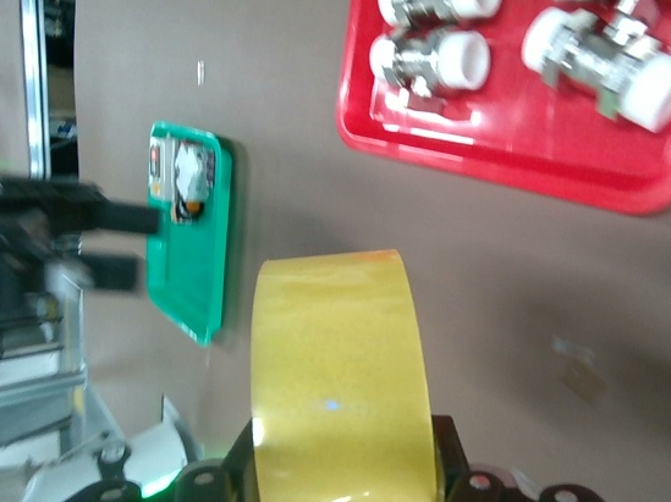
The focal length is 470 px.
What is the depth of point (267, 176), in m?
0.638
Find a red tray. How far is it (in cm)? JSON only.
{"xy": [520, 133], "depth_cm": 37.7}
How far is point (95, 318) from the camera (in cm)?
128.5
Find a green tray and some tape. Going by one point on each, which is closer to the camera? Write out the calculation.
Green tray: at (187, 252), depth: about 82.5 cm
Tape: at (342, 435), depth: about 13.0 cm
Depths: 13.0 < 82.5
Closer: tape
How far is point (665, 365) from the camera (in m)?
0.322
